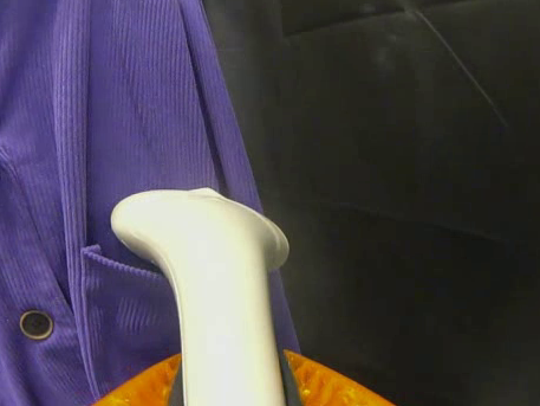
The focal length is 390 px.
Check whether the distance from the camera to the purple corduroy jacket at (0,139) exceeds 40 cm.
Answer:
No.
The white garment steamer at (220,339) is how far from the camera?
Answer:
12.1 cm.
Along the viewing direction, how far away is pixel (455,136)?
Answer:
51.2 cm.
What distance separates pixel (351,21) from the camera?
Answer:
60.9 cm.
